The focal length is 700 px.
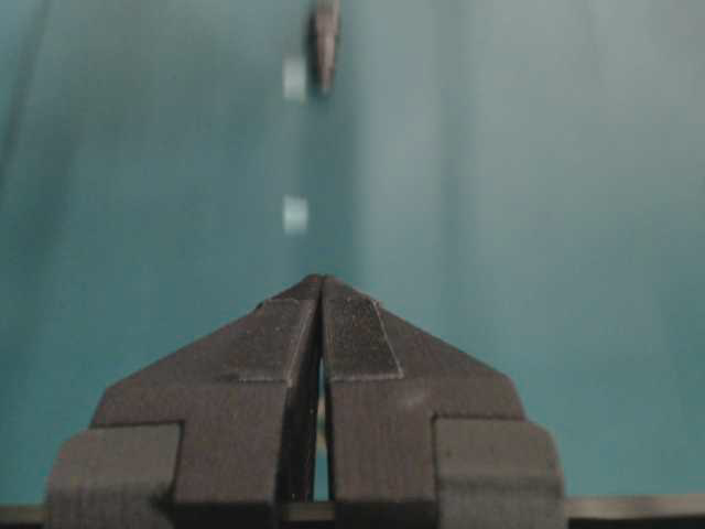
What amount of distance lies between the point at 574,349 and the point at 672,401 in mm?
51

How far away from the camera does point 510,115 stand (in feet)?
1.293

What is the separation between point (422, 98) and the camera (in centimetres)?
39.4

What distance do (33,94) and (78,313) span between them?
0.131m

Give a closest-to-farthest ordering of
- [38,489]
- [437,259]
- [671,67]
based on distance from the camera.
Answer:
[38,489] → [437,259] → [671,67]

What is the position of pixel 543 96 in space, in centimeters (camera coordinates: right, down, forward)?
(11.7, -9.4, 40.1)

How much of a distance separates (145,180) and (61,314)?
0.080 metres

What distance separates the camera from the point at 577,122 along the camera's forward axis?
0.396m

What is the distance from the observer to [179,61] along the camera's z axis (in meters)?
0.391

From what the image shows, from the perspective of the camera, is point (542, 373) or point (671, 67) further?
point (671, 67)

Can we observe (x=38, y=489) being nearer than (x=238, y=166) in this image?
Yes

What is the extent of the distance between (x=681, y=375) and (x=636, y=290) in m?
0.046

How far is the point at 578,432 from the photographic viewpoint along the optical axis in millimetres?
323

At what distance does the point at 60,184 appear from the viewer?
356mm

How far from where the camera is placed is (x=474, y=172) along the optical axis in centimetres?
37.7

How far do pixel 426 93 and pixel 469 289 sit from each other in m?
0.120

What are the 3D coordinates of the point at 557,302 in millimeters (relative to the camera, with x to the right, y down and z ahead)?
(109, 21, 349)

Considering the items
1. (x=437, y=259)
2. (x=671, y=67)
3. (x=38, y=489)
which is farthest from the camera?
(x=671, y=67)

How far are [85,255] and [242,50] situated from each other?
5.76 inches

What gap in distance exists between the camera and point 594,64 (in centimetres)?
41.3

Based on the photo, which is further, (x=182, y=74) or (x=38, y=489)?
(x=182, y=74)

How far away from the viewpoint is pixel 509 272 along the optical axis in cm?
35.4

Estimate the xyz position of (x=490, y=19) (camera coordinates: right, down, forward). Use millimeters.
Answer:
(91, -145, 421)
